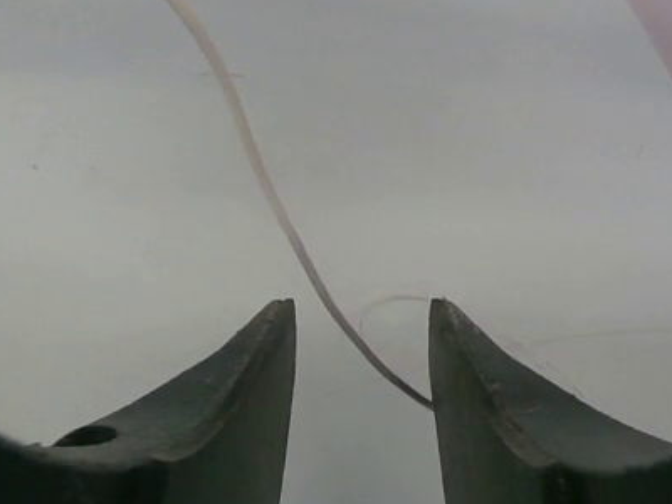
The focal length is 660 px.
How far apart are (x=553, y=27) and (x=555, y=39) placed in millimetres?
17

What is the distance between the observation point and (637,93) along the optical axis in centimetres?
51.9

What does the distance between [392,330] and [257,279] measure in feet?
0.24

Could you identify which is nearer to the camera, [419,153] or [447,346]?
[447,346]

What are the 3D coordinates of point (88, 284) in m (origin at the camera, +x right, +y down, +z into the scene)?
(-0.113, 0.015, 0.305)

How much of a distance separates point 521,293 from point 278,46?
22.0 cm

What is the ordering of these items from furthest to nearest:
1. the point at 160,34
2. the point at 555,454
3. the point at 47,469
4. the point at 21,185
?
the point at 160,34 → the point at 21,185 → the point at 555,454 → the point at 47,469

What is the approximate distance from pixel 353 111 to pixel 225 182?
0.10 metres

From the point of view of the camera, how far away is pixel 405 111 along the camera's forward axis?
0.43 meters

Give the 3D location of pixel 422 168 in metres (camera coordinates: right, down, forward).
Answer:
(0.054, -0.051, 0.404)

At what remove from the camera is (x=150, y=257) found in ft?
1.05

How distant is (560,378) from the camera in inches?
13.79

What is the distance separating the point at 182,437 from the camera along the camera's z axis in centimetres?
7.6

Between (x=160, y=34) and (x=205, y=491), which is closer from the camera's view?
(x=205, y=491)

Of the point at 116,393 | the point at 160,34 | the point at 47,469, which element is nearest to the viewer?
the point at 47,469

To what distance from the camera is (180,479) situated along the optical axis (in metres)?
0.06

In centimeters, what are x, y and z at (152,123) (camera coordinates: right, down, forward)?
(-10.1, -7.1, 36.5)

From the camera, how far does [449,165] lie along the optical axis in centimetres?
41.3

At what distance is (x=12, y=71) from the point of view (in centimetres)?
35.8

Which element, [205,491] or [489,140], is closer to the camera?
[205,491]

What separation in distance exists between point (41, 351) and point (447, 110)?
0.951ft

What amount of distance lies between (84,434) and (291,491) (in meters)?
0.22

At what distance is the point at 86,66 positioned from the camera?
0.37 meters
